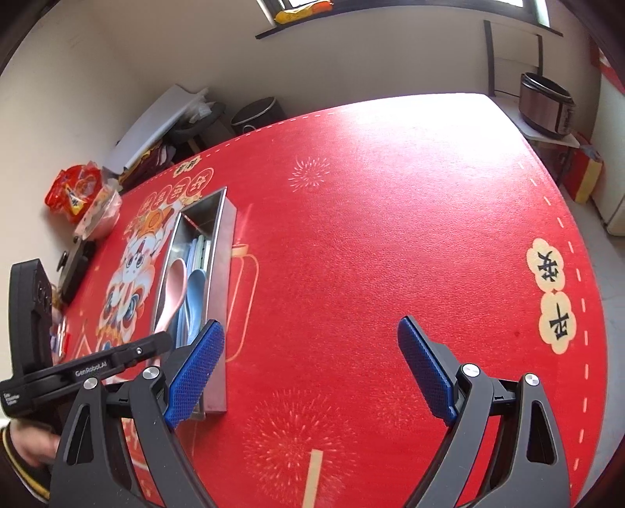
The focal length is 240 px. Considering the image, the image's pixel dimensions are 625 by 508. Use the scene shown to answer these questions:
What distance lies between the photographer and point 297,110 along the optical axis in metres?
1.052

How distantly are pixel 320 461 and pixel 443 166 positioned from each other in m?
0.328

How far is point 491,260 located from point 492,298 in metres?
0.037

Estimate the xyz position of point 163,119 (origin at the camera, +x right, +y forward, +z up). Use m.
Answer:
(-0.701, 0.862, 0.676)

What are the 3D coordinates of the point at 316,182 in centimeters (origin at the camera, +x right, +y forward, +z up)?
(1.0, 30.2, 10.0)

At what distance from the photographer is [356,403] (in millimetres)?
161

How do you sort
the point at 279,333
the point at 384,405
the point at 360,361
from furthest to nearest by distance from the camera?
1. the point at 279,333
2. the point at 360,361
3. the point at 384,405

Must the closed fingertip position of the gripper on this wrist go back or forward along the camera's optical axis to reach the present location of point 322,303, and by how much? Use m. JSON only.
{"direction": "forward", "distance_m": 0.087}

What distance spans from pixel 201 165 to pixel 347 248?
0.428m

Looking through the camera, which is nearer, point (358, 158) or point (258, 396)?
point (258, 396)

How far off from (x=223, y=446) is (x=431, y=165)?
1.256 feet

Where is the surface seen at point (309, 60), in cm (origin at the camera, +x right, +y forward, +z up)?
(0.3, 81.0, 89.3)

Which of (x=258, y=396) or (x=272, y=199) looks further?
(x=272, y=199)

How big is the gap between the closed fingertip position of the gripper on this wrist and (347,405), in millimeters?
89

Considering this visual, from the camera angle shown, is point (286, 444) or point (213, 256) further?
point (213, 256)

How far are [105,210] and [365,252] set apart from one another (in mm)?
714

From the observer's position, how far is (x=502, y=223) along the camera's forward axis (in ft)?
0.597

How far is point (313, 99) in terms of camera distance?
0.992m

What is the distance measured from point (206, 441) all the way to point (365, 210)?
300 mm

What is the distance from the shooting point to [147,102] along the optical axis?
3.126 feet

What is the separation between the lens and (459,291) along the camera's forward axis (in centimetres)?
17.3

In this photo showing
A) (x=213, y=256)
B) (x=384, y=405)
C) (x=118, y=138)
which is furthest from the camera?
(x=118, y=138)

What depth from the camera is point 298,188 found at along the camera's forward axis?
30.8cm

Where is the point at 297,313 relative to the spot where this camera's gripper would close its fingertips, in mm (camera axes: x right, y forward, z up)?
(-11, 90, -13)

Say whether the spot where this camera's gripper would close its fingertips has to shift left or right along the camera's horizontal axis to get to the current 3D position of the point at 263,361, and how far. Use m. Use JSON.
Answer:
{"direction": "left", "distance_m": 0.043}

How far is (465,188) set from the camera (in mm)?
218

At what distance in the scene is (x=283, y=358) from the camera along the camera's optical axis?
0.662ft
